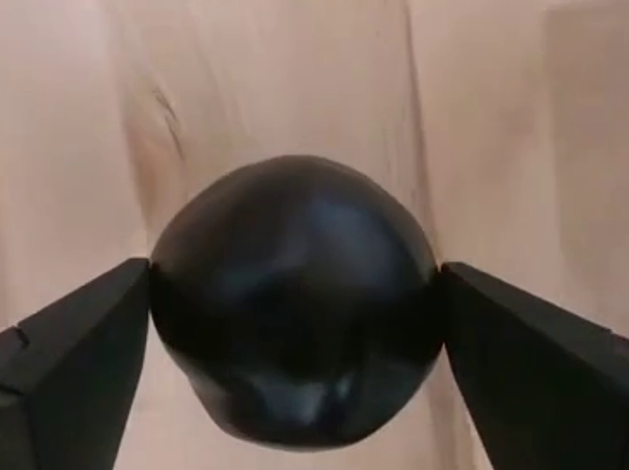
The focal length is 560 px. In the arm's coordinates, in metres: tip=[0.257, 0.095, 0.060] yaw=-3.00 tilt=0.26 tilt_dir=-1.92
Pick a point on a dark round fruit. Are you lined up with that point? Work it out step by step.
Dark round fruit: pixel (295, 295)
Going straight down, the gripper lands at: (306, 281)
Offset right in the image ≈ -0.007 m
Offset up in the image ≈ 0.004 m
Image right, in the arm's axes = (cos(yaw), sin(yaw)) = (cos(-3.00), sin(-3.00)) = (-0.990, -0.141)
Image up, in the arm's axes = (-sin(yaw), cos(yaw)) = (0.141, -0.990)
Move = offset right × image right + offset up × image up = -0.007 × (-0.990, -0.141) + 0.004 × (0.141, -0.990) = (0.007, -0.003) m
New position = tip + move = (0.257, 0.095) + (0.007, -0.003) = (0.264, 0.092) m
Distance to move = √(0.007² + (-0.003)²) = 0.008 m
Lined up (within 0.02 m)? 0.008 < 0.02, so yes
